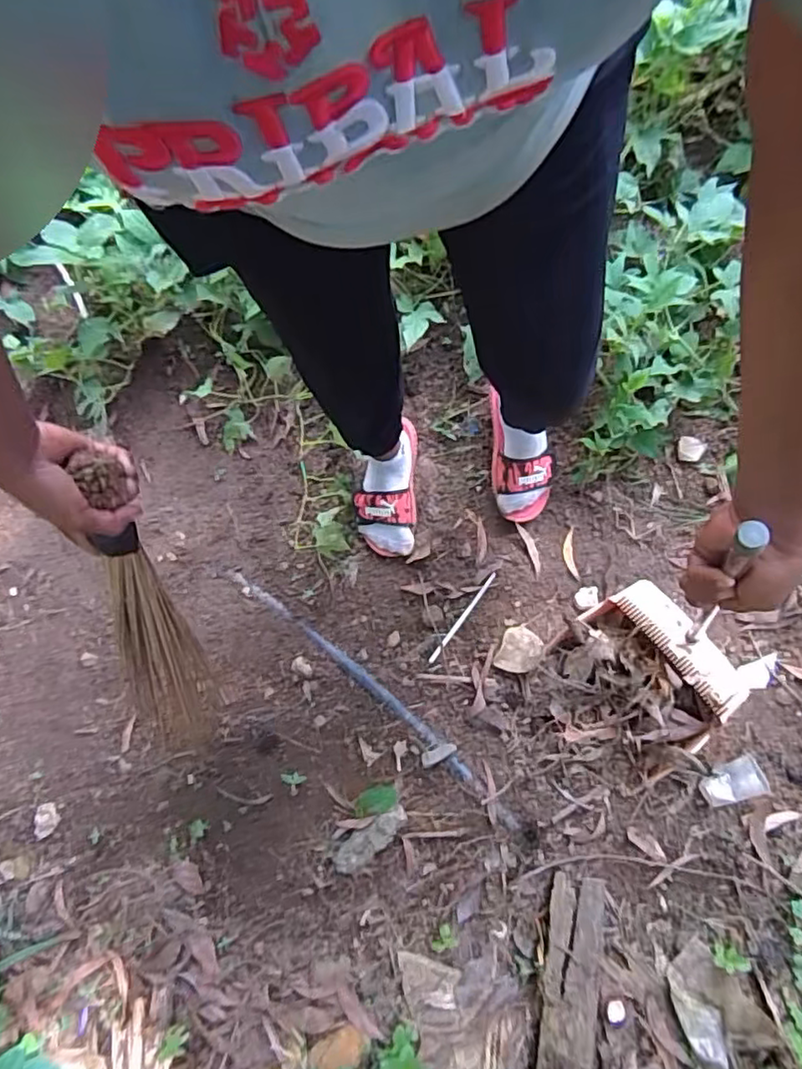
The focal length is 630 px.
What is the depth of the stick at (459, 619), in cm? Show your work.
Opposite edges: (495, 572), (429, 665)
Actual size ≈ 20.8 cm
Size in pixels = √((495 − 429)² + (665 − 572)²) = 114 px
Depth = focal length × actual size / size in pixels = 630 × 20.8 / 114 = 114.9 cm
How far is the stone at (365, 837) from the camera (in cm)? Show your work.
Opposite edges: (334, 869), (405, 812)
Actual size ≈ 15.4 cm
Size in pixels = √((405 − 334)² + (869 − 812)²) = 91 px
Depth = focal length × actual size / size in pixels = 630 × 15.4 / 91 = 106.6 cm
